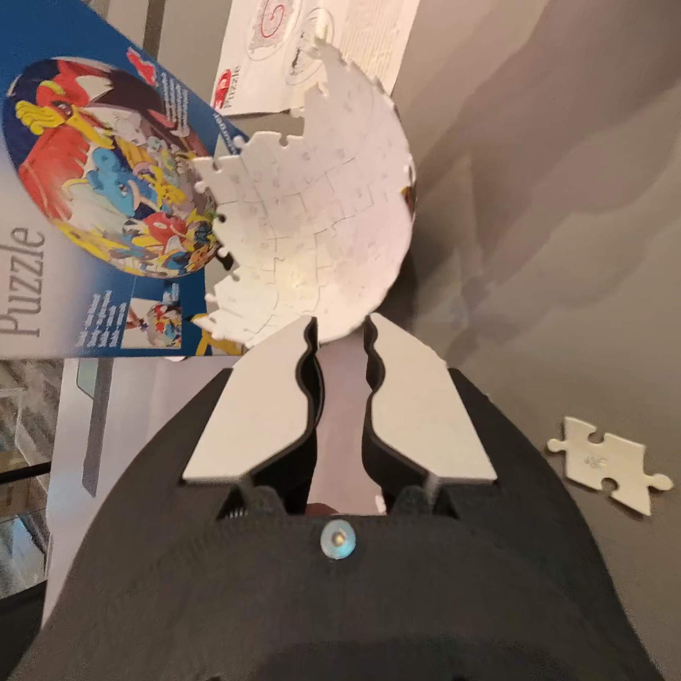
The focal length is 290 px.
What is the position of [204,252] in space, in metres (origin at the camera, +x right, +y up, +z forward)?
(-0.104, 0.067, 0.218)

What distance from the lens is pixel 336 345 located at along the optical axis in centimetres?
20.1

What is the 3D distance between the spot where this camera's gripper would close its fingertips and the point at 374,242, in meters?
0.045

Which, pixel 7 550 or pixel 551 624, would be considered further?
pixel 7 550

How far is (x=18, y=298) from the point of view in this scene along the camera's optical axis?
137 millimetres

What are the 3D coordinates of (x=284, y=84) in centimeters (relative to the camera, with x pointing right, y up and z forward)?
(-4.6, 21.0, 23.5)

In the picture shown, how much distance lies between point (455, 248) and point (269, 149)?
118mm

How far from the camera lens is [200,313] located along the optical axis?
21.7cm

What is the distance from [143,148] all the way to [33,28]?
0.187ft

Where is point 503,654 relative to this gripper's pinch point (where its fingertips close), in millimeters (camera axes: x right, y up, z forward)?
(21, -52, -105)

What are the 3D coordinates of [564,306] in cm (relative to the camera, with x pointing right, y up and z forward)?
(10.5, 1.6, 13.5)

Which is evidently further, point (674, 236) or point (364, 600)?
point (674, 236)

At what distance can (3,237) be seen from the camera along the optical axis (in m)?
0.133

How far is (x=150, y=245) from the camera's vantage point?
18.6cm

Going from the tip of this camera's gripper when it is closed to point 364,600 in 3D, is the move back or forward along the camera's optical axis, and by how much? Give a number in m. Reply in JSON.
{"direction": "back", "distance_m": 0.101}

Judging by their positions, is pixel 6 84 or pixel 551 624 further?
pixel 6 84

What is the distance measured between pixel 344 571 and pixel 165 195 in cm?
23.2

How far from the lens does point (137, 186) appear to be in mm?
178

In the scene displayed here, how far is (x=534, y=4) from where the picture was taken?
0.476 feet

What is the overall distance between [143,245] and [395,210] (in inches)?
6.27

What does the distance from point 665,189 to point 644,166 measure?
0.044 feet

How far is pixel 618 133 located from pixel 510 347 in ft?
0.340

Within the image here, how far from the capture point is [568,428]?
0.426ft

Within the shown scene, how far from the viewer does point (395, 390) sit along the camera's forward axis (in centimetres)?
8.4

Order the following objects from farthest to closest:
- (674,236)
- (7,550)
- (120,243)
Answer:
(7,550), (120,243), (674,236)

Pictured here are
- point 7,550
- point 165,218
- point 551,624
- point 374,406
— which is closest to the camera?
point 551,624

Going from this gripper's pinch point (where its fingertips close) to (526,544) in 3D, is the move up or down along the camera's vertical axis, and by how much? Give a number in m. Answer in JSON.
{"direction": "down", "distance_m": 0.047}
